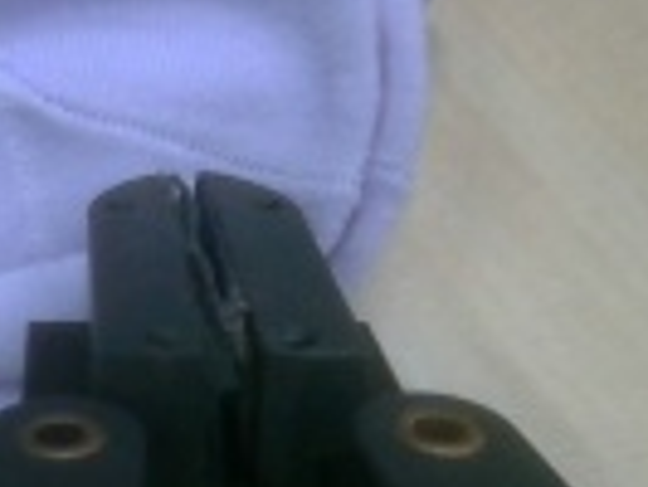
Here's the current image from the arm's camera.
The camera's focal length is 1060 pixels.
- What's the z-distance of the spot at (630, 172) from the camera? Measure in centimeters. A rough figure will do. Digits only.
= 14
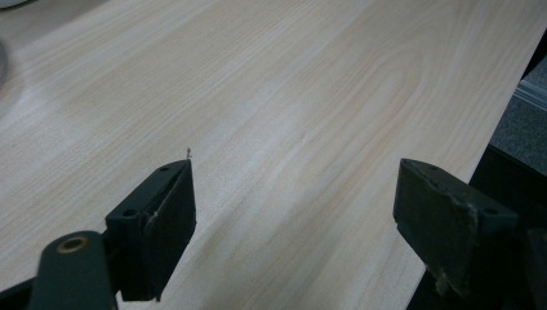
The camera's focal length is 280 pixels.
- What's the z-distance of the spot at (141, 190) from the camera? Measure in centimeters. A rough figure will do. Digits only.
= 7
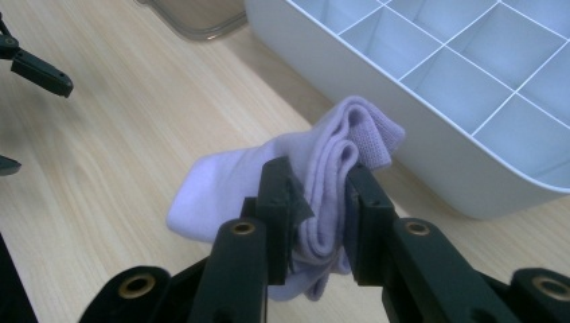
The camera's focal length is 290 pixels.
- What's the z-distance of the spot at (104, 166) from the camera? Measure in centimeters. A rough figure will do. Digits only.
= 24
